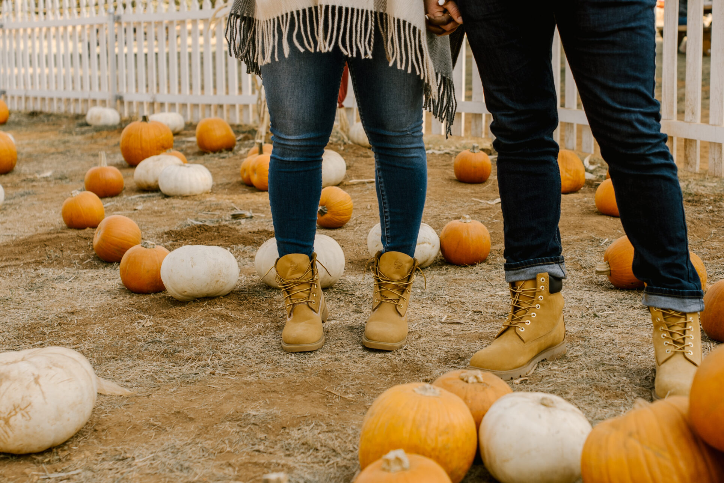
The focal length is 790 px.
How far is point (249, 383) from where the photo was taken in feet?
7.88

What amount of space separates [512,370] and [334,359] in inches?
23.9

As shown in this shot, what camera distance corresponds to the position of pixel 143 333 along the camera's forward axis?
2.95 m

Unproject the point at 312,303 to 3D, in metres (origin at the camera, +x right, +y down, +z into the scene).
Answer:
(-0.17, 0.22, 2.77)

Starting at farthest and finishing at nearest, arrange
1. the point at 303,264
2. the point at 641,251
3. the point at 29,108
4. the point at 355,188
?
the point at 29,108, the point at 355,188, the point at 303,264, the point at 641,251

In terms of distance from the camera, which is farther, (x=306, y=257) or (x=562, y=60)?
(x=562, y=60)

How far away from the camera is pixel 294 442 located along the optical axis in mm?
1973

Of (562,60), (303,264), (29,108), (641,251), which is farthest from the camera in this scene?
(29,108)

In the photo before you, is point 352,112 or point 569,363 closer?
point 569,363

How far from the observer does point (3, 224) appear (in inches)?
201

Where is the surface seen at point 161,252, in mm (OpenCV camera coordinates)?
(-877, 50, 3506)

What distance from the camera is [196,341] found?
2.83m

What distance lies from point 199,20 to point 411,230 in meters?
7.94

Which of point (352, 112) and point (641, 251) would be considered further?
point (352, 112)

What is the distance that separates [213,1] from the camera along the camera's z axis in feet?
71.6

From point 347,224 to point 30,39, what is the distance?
995cm

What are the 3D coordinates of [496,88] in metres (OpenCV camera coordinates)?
(0.38, -0.44, 2.24)

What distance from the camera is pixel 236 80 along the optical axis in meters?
9.58

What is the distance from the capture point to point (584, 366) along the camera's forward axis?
2.38 m

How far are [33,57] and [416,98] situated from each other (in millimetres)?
11492

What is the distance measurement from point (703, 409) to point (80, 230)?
13.5 feet

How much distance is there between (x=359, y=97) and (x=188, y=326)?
3.60 ft

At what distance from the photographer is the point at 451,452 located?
5.40 feet
